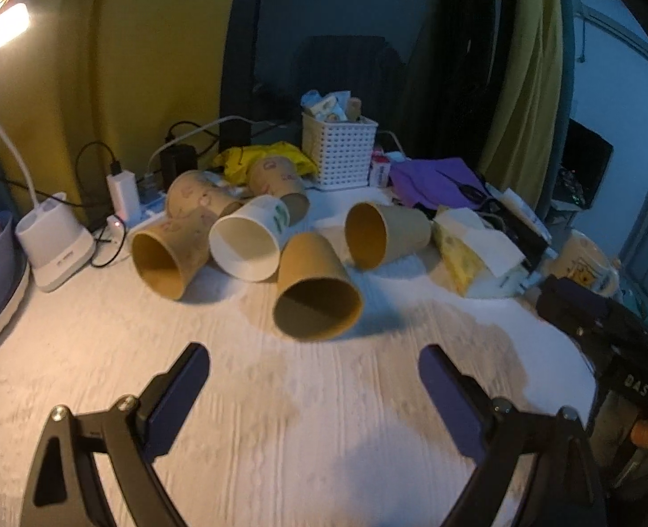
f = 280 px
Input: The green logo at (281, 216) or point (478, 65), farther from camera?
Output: Point (478, 65) is the farther one.
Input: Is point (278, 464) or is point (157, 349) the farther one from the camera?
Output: Point (157, 349), I'd say.
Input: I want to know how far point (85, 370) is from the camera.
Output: Estimated at 15.5cm.
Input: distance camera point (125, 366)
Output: 17.2cm.
